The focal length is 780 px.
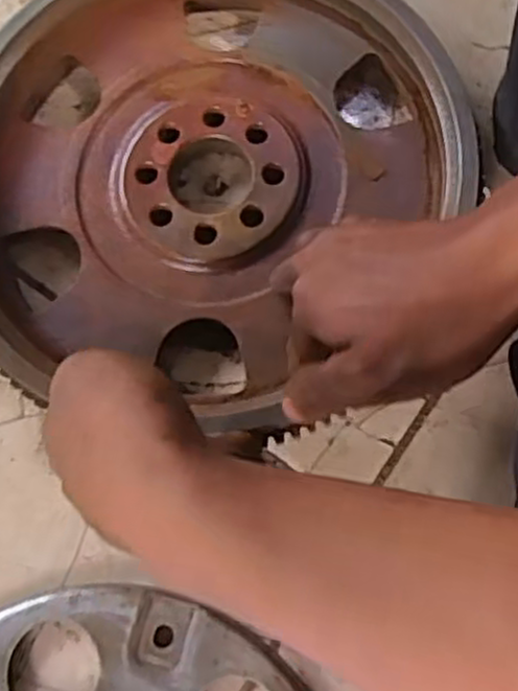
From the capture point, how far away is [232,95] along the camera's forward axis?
1.583ft

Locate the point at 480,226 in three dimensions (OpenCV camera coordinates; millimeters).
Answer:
(90, -48, 305)

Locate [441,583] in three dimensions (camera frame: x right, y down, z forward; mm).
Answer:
(50, 64, 216)

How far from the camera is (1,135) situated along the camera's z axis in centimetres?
48.5

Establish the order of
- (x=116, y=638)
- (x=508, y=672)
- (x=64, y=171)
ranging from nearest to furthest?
(x=508, y=672)
(x=116, y=638)
(x=64, y=171)

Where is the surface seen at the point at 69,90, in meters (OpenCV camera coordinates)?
(-0.126, -0.171, 0.520)

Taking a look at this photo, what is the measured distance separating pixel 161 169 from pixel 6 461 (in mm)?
191

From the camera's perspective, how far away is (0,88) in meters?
0.481

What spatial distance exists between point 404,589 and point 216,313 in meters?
0.259

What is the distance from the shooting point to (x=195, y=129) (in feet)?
1.572

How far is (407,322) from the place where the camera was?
31.0 centimetres

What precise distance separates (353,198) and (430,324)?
0.175m

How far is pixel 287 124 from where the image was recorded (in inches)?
18.76

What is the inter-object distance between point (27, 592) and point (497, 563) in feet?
1.024

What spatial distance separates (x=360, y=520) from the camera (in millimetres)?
238

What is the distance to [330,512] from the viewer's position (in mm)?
242

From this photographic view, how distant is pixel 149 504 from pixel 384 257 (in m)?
0.143

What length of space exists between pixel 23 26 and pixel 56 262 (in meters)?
0.145

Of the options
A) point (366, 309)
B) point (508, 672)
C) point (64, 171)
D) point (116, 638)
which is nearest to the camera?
point (508, 672)

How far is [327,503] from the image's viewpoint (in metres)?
0.246

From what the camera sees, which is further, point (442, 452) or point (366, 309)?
point (442, 452)

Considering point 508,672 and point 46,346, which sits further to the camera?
point 46,346

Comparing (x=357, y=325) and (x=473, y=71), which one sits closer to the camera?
(x=357, y=325)
